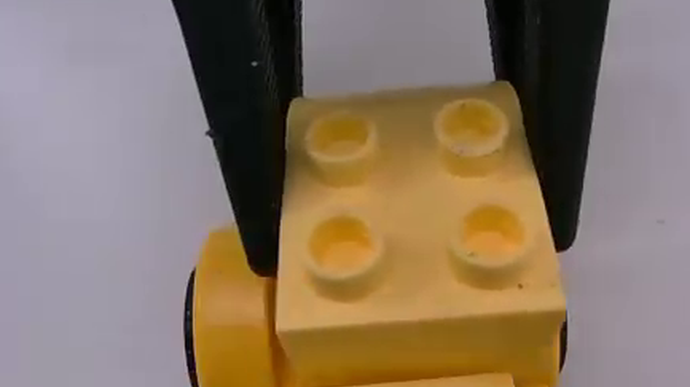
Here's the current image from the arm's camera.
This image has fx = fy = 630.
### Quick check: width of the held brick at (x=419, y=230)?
3.4 cm.

